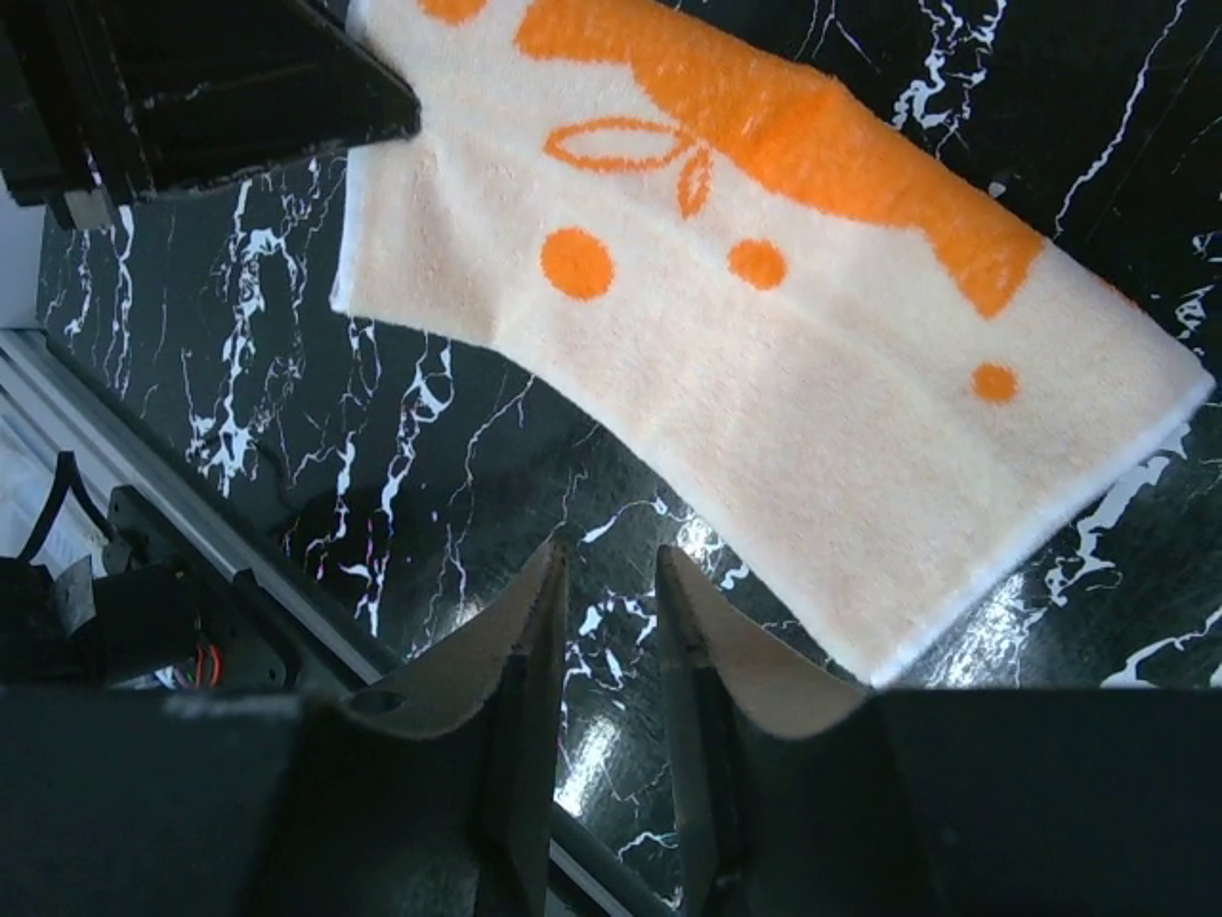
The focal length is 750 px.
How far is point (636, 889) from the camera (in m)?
0.312
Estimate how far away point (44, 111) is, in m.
0.152
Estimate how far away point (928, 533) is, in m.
0.215
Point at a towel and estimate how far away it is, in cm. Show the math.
Position in the image: (863, 367)
Opposite edges: (615, 433), (852, 97)
Size in pixels = √((852 - 615)² + (433 - 97)²) = 411 px
Real size ≈ 12.6 cm
Distance from the camera = focal length × real size / size in pixels = 750 × 12.6 / 411 = 23.0 cm
